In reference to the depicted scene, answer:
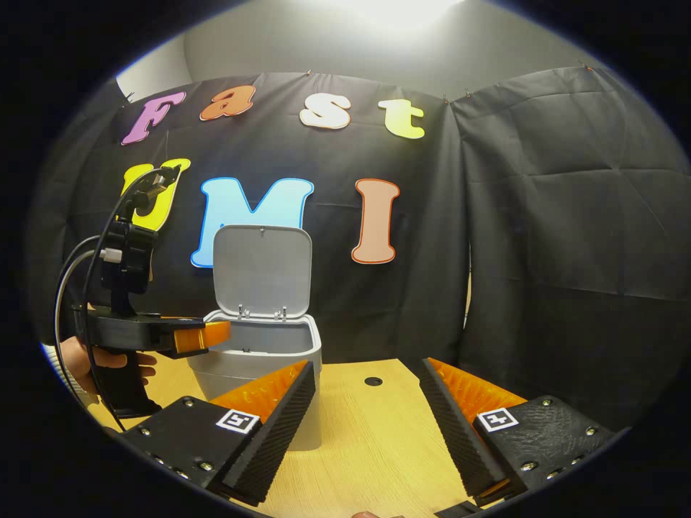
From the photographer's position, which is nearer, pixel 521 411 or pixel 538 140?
pixel 521 411

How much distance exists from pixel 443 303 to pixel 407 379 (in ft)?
1.036

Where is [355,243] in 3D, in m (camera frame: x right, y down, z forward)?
(0.029, -0.053, 0.692)

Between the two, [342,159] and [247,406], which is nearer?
[247,406]

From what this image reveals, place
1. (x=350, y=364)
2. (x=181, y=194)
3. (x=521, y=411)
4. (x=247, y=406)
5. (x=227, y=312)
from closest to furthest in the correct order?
(x=521, y=411) → (x=247, y=406) → (x=227, y=312) → (x=181, y=194) → (x=350, y=364)

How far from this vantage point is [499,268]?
0.582 metres

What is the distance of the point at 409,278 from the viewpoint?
77.3 cm

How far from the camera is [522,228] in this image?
1.702 feet

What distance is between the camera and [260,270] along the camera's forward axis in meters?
0.411

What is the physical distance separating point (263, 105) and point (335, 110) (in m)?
0.279

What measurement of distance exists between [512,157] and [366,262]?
641 millimetres

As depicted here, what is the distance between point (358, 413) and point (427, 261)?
57.7 cm

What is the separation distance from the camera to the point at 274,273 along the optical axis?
418 mm

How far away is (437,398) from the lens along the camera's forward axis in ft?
0.318

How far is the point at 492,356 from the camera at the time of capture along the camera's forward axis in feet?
1.807

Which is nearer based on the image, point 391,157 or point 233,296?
point 233,296

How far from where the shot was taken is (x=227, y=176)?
59.7cm

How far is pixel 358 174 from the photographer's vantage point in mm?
688

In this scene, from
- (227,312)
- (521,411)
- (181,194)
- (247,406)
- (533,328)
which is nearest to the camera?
(521,411)

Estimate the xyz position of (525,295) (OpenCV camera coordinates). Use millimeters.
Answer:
(510, 115, 499)

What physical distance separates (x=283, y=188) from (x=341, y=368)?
2.190 ft

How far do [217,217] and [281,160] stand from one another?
0.901 ft

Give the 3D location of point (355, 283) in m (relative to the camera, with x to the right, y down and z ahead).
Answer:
(0.032, 0.086, 0.711)
